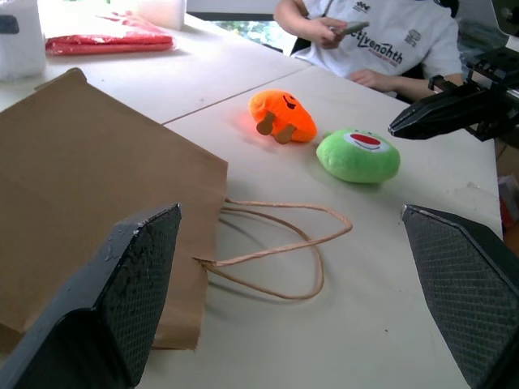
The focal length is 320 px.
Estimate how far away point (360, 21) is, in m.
0.92
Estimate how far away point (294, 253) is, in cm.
25.5
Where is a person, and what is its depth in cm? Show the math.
Pixel: (380, 40)
Edges: (296, 50), (458, 50)
Apparent size = 458 − 296 = 162 px
Actual size ≈ 46.5 cm
Distance from the camera = focal length × actual size / apparent size = 320 × 46.5 / 162 = 91.9 cm
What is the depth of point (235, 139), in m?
0.38
